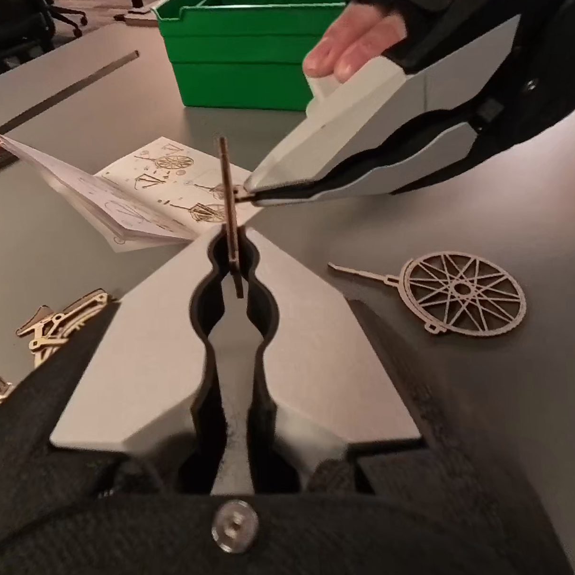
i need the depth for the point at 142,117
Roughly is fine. Measured from the camera, the point at 142,117 is 16 inches away.
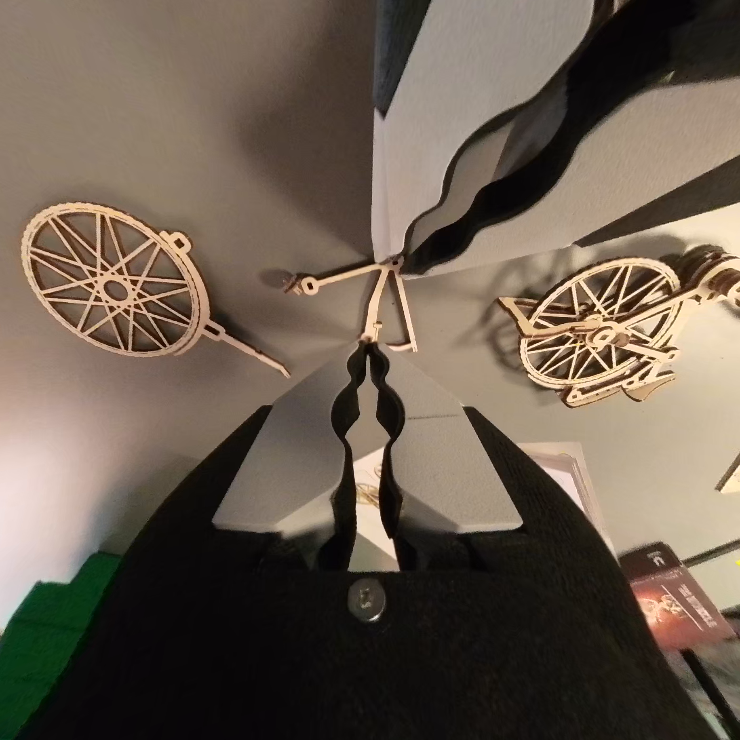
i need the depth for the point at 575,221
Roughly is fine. Measured from the camera, the point at 575,221 is 3 inches away.
